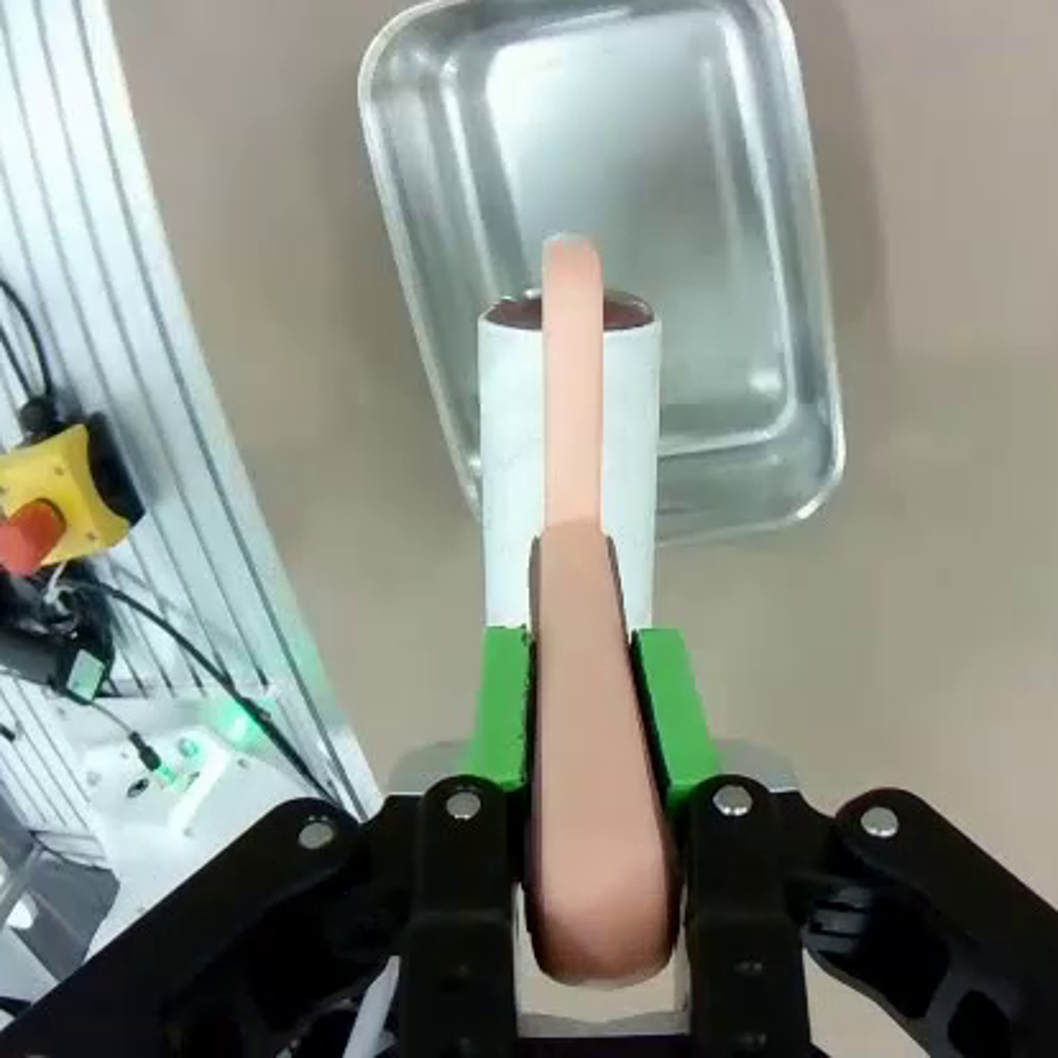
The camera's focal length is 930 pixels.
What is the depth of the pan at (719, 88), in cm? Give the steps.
Real size ≈ 12.8 cm
Edge pixels: (402, 289), (821, 222)
Apparent size = √((821 − 402)² + (289 − 222)²) = 424 px
Depth = focal length × real size / apparent size = 930 × 12.8 / 424 = 28.1 cm
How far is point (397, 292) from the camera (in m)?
0.340
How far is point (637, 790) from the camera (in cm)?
11.1
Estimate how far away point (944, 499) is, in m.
0.354
